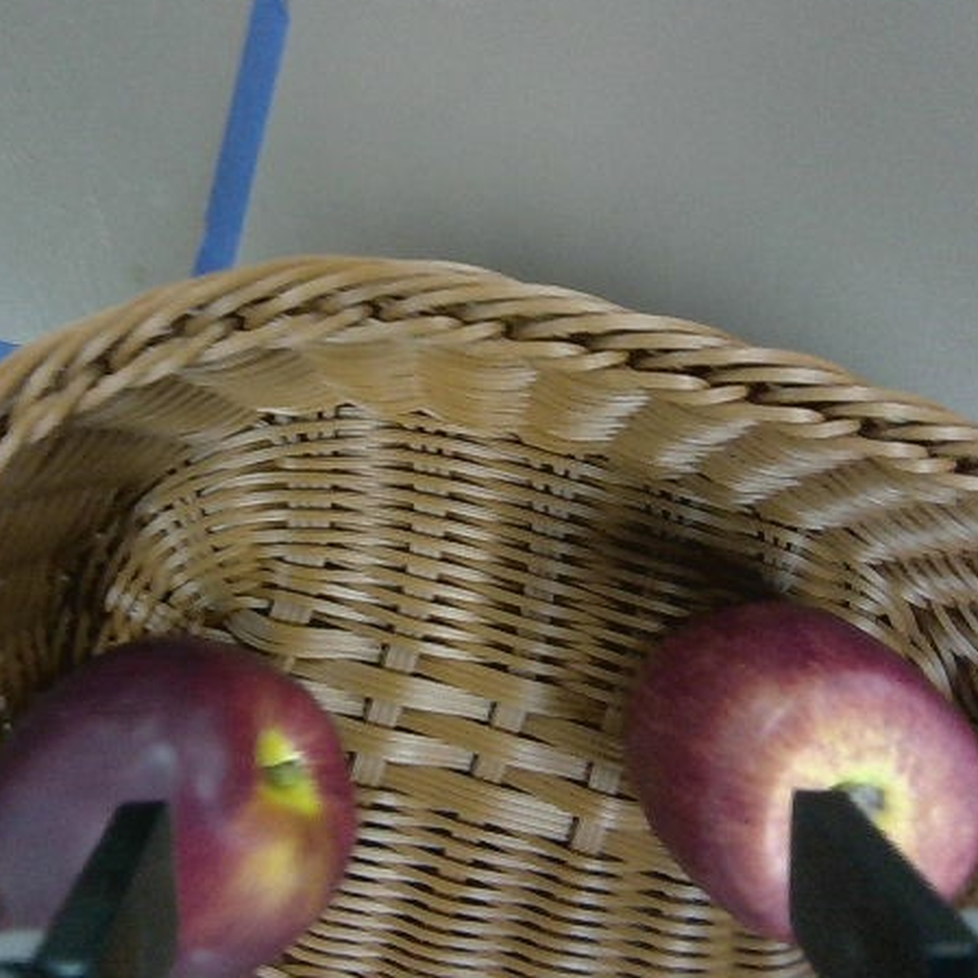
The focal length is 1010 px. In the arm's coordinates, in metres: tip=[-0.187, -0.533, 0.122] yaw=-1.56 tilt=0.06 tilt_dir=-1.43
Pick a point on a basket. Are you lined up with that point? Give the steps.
Basket: pixel (443, 486)
Going straight down, the gripper lands at: (424, 631)
Error right in the picture ≈ 0.005 m
Error up in the picture ≈ 0.039 m
Picture right, in the arm's axes = (cos(yaw), sin(yaw)) = (cos(-1.56), sin(-1.56)) = (0.011, -1.000)
Picture up, in the arm's axes = (-sin(yaw), cos(yaw)) = (1.000, 0.011)
Move = error right · picture right + error up · picture up = 0.005 · (0.011, -1.000) + 0.039 · (1.000, 0.011) = (0.039, -0.005) m
Target = tip + move = (-0.187, -0.533) + (0.039, -0.005) = (-0.148, -0.538) m
Distance to move = √(0.039² + (-0.005)²) = 0.039 m
Lined up (within 0.02 m)? 0.039 ≥ 0.02, so no
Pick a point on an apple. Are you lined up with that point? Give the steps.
Apple: pixel (767, 700)
Going straight down, the gripper lands at: (424, 631)
Error right in the picture ≈ 0.073 m
Error up in the picture ≈ -0.005 m
Picture right, in the arm's axes = (cos(yaw), sin(yaw)) = (cos(-1.56), sin(-1.56)) = (0.011, -1.000)
Picture up, in the arm's axes = (-sin(yaw), cos(yaw)) = (1.000, 0.011)
Move = error right · picture right + error up · picture up = 0.073 · (0.011, -1.000) + (-0.005) · (1.000, 0.011) = (-0.004, -0.073) m
Target = tip + move = (-0.187, -0.533) + (-0.004, -0.073) = (-0.191, -0.606) m
Distance to move = √((-0.004)² + (-0.073)²) = 0.073 m
Lined up (within 0.02 m)? 0.073 ≥ 0.02, so no
